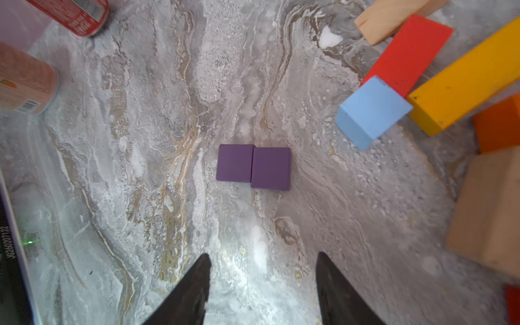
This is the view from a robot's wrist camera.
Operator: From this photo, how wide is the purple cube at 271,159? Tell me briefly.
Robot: It's about 3 centimeters across.
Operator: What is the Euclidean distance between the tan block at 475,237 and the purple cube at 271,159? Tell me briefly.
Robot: Roughly 12 centimeters in a straight line.
